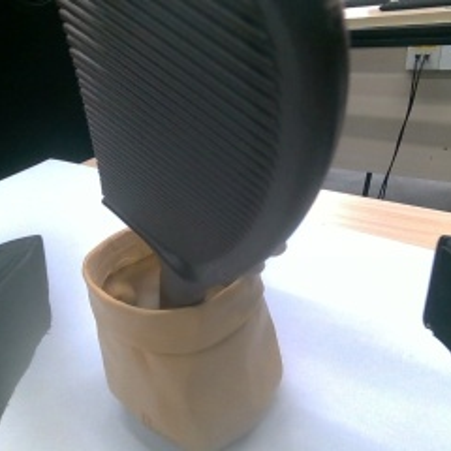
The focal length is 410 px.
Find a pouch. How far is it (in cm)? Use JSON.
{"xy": [185, 367], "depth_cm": 15.2}
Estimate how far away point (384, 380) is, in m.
0.199
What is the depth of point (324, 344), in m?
0.223
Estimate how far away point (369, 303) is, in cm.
24.7
